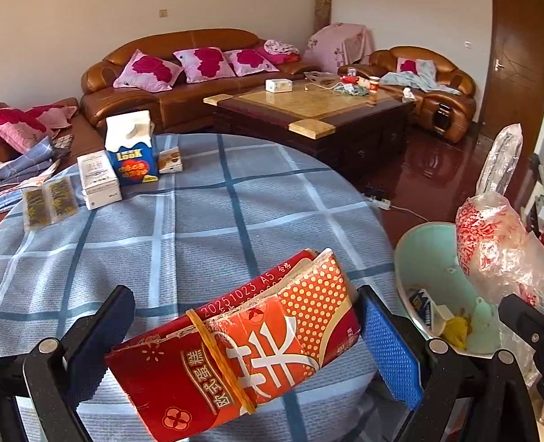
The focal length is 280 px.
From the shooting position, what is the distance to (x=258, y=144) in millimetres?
502

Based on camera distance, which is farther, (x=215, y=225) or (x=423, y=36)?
(x=423, y=36)

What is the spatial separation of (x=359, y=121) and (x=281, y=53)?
5.974 ft

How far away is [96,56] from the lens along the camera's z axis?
187.5cm

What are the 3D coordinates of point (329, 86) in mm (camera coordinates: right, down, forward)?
(403, -882, 1681)

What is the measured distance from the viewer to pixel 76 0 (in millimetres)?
1428

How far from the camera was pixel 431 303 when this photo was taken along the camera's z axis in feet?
1.093

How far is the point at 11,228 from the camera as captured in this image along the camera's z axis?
294 millimetres

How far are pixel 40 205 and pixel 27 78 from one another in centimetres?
240.8

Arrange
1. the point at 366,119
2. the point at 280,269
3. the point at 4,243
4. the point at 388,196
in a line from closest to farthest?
the point at 280,269, the point at 4,243, the point at 366,119, the point at 388,196

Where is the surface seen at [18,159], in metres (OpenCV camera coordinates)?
(-1.088, -0.263, 0.816)

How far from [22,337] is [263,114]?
1.215 meters

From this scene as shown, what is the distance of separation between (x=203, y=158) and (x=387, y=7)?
396.1cm

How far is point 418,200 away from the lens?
1.488m

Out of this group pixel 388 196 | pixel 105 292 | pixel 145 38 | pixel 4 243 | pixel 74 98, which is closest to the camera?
pixel 105 292

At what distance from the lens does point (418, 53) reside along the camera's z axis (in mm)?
2494

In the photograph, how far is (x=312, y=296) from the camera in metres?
0.094

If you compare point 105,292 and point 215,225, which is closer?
point 105,292

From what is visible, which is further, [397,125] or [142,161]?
[397,125]

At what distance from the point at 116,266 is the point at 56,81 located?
2603mm

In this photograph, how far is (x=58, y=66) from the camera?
5.446 ft

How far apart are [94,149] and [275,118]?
0.843m

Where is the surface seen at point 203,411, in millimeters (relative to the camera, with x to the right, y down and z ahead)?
(-21, 64, 76)
